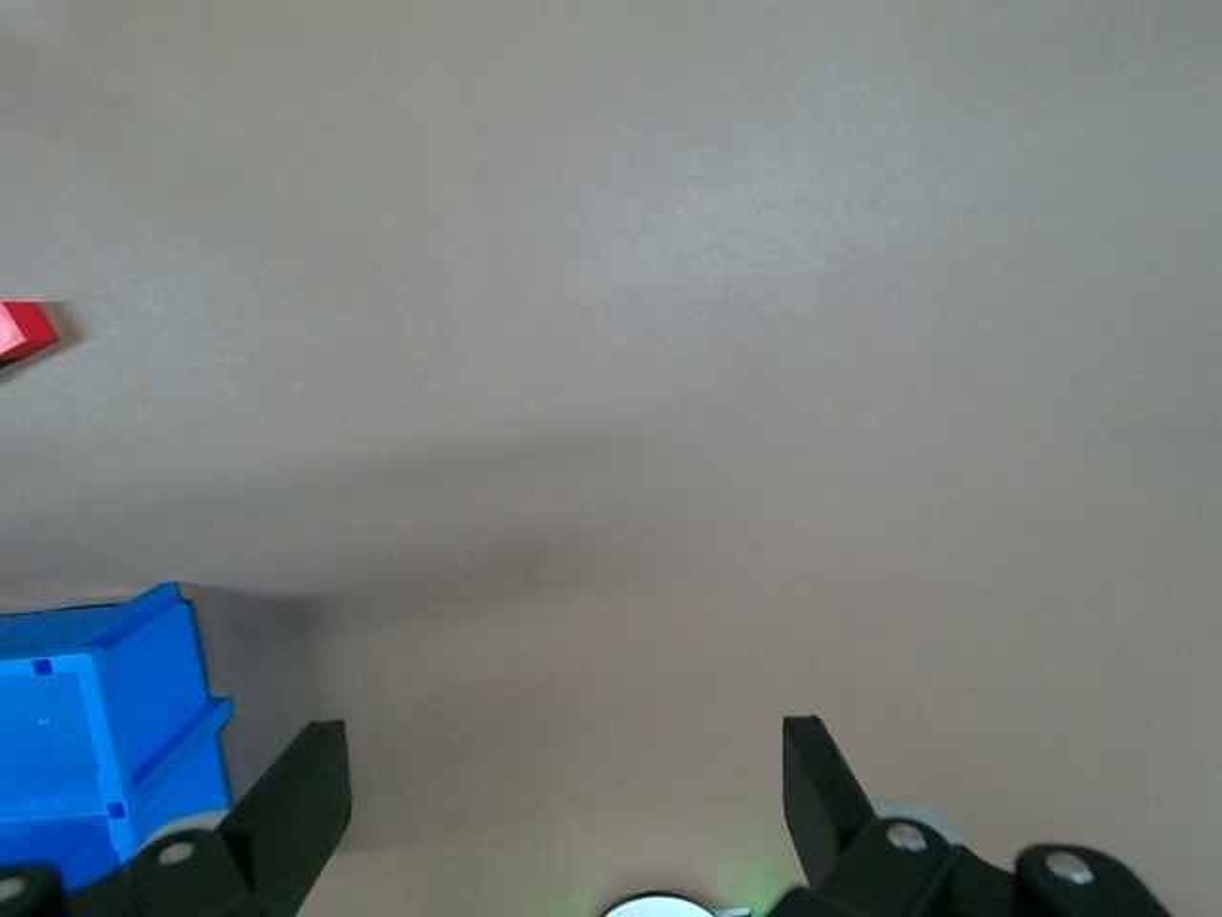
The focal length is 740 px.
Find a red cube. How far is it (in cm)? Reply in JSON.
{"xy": [23, 331], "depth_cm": 58.5}
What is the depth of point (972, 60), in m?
0.565
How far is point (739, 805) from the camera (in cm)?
68.8
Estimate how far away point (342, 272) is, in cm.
60.8
